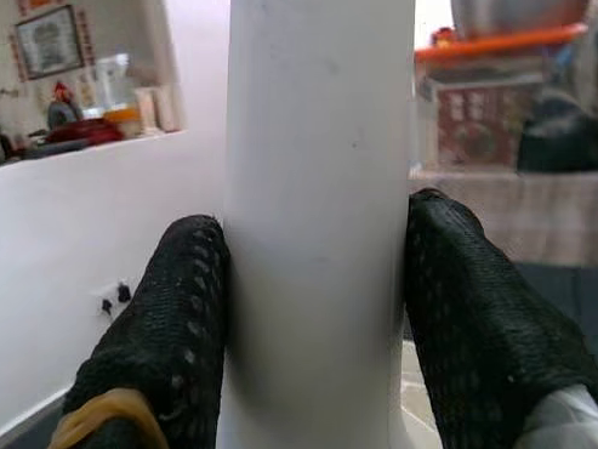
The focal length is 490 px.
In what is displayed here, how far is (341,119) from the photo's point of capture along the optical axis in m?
0.075

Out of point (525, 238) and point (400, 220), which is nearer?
point (400, 220)

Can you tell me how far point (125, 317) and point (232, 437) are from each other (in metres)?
0.037

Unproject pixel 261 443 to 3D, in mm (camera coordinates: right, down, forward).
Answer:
(-7, 38, 87)

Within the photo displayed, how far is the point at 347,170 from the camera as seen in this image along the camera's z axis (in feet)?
0.253

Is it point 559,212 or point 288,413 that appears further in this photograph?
point 559,212

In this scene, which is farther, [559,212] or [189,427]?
[559,212]

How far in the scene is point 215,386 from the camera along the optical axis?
69mm

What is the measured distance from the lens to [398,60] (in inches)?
3.05

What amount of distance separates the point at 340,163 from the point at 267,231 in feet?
0.053

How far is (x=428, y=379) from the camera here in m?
0.080

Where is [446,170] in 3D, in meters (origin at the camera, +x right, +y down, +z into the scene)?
(0.302, -0.111, 1.020)

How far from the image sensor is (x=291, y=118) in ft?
0.248

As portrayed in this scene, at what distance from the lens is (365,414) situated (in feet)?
0.288

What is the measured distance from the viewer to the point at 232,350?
0.087 m

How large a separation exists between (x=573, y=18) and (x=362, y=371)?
1.058m

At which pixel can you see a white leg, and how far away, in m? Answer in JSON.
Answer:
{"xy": [319, 169], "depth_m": 0.077}
